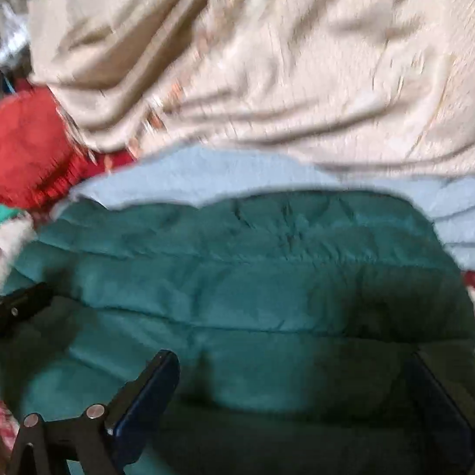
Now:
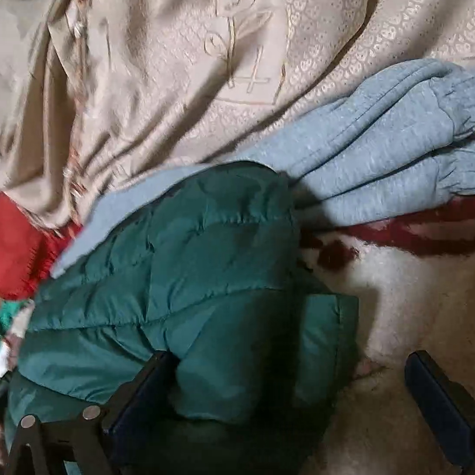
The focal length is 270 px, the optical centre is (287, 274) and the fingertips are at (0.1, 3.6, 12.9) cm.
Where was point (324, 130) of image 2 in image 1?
[441, 198]
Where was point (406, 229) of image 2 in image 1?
out of view
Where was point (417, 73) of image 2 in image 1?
out of view
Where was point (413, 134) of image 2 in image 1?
out of view
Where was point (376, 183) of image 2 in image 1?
[467, 247]
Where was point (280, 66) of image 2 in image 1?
[418, 133]
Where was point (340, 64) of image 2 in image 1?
[456, 158]
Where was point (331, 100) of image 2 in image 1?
[440, 177]
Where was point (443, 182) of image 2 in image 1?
out of view
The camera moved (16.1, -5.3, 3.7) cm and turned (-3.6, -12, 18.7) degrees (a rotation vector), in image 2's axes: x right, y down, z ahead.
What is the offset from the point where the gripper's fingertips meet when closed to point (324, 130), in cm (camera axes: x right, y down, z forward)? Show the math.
Same point in image 1: (441, 198)
Lens distortion: too large to triangulate
Depth ~ 18.5 cm
Right of the camera ~ 2.9 cm
Down from the camera ~ -11.1 cm
Offset = (right, down, depth) - fingertips = (2.9, -11.1, 18.5) - (0.1, 3.6, 12.9) = (2.8, -14.7, 5.6) cm
Between the fingers? no
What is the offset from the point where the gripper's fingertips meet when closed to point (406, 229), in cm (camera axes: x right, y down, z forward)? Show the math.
Same point in image 1: out of view, so can't triangulate
Depth ~ 15.0 cm
Right of the camera ~ 7.2 cm
Down from the camera ~ -2.7 cm
Offset = (right, down, depth) - fingertips = (7.2, -2.7, 15.0) - (0.1, 3.6, 12.9) = (7.1, -6.3, 2.1) cm
Between the fingers? no
